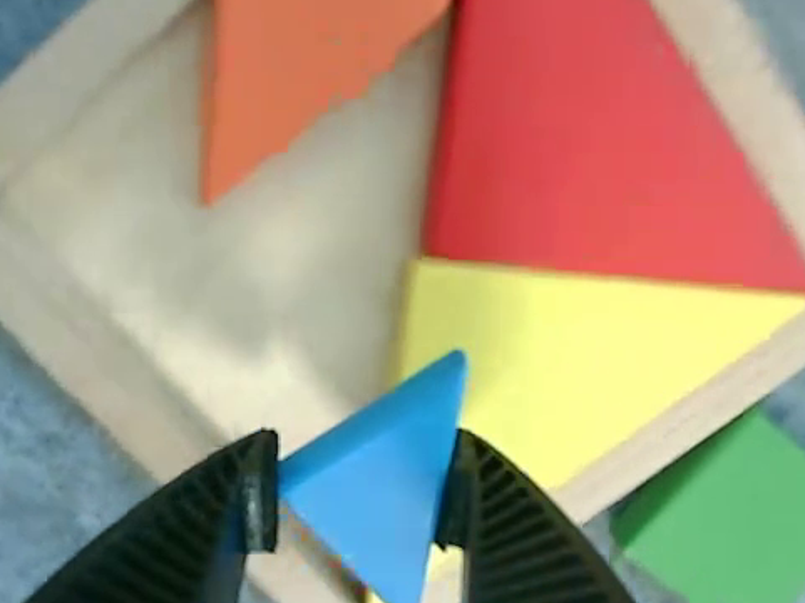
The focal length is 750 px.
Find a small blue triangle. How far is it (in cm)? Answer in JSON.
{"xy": [379, 473], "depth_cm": 11.1}
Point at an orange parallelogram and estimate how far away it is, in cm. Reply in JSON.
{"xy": [315, 29], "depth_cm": 11.2}
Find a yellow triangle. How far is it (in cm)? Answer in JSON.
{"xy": [566, 364], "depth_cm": 13.0}
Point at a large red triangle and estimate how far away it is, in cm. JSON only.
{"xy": [584, 113], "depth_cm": 11.7}
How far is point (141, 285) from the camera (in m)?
0.131
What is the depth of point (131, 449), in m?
0.133
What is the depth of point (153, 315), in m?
0.132
